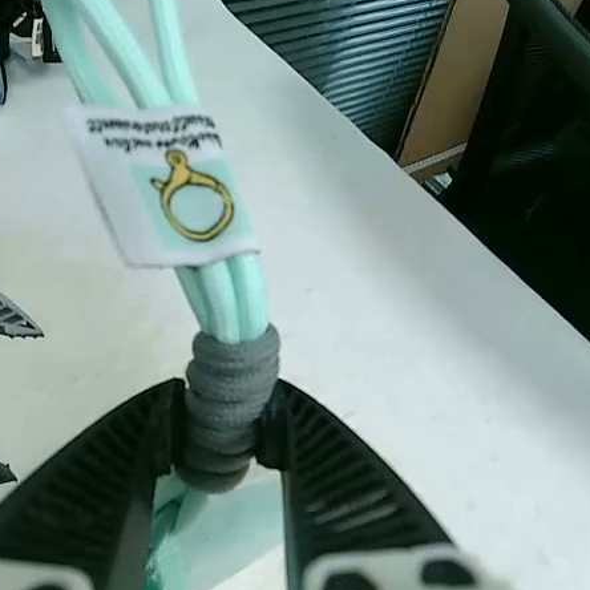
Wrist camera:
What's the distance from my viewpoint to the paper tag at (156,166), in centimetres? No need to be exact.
Its depth is about 11 cm.
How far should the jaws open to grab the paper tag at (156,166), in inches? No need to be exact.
Just about 1 in.
